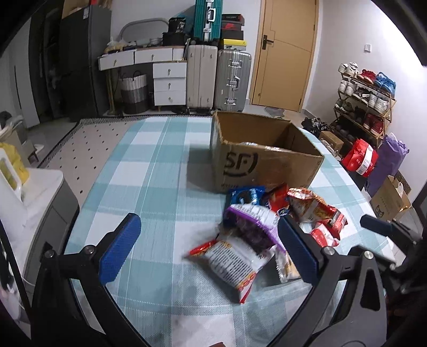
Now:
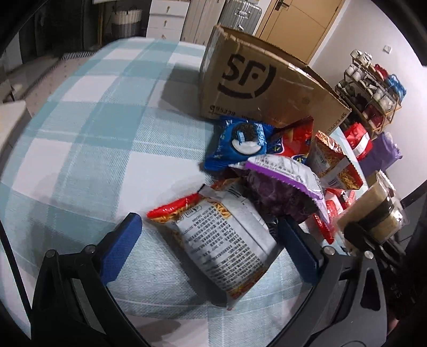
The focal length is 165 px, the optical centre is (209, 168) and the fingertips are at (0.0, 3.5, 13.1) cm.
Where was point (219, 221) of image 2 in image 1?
[226, 250]
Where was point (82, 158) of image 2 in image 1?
[143, 227]
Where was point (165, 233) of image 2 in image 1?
[200, 261]
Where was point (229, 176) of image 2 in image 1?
[233, 227]
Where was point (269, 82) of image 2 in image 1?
[255, 162]
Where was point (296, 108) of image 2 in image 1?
[278, 172]
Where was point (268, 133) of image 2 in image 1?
[261, 194]
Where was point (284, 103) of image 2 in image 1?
[269, 172]
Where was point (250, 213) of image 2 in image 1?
[241, 243]
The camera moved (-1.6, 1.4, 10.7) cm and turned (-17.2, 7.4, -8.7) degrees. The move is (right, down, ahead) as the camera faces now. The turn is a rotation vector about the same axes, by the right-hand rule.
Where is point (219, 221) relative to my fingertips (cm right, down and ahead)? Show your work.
Same point in image 1: (226, 250)
Lens distortion: too large to triangulate
Depth by eye ≈ 10.4 cm
Right of the camera ≈ 0.6 cm
Down from the camera ≈ 3.5 cm
Offset = (right, down, depth) - fingertips = (0.6, 3.5, 10.4) - (0.0, 3.5, 13.1) = (0.6, 0.0, -2.7) cm
Is that point where the fingertips would close? maybe
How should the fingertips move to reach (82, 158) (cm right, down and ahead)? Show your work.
Same point in image 1: (143, 227)
Lens distortion: too large to triangulate
Depth by eye ≈ 13.0 cm
Right of the camera ≈ -12.8 cm
Down from the camera ≈ -1.0 cm
Offset = (right, down, depth) - fingertips = (-12.8, -1.0, 13.0) - (0.0, 3.5, 13.1) = (-12.8, -4.5, -0.1) cm
Is that point where the fingertips would close? no
